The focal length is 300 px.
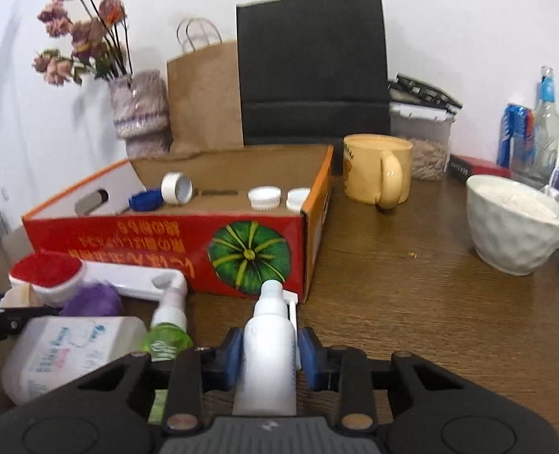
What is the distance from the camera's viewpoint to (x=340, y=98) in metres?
0.445

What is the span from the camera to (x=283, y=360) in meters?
0.114

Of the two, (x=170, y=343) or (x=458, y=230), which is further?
(x=458, y=230)

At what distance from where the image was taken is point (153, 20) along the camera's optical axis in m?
0.562

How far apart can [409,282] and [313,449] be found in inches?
8.19

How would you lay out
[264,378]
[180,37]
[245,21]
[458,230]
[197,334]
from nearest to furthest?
[264,378] → [197,334] → [458,230] → [245,21] → [180,37]

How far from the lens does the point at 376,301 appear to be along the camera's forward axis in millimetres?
209

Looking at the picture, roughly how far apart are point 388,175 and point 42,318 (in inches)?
13.54

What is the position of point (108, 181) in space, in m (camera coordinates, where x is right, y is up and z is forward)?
(-0.257, 0.075, 0.397)

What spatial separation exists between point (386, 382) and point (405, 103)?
45.3 cm

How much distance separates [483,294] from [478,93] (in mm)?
460

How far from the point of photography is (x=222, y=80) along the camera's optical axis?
534mm

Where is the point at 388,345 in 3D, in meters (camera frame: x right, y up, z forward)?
(0.070, -0.073, 0.170)

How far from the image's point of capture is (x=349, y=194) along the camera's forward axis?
396 millimetres

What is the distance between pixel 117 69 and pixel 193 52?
0.630ft

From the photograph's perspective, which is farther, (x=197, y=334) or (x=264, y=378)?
(x=197, y=334)

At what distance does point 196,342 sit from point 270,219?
0.095m

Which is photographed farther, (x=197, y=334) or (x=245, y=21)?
(x=245, y=21)

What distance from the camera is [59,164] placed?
2.902ft

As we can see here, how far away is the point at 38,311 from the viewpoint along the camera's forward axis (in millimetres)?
151

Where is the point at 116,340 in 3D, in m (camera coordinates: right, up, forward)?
(-0.086, -0.058, 0.131)

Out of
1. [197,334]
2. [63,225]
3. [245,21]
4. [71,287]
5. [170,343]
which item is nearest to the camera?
[170,343]

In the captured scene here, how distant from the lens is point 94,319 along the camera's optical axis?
0.144m
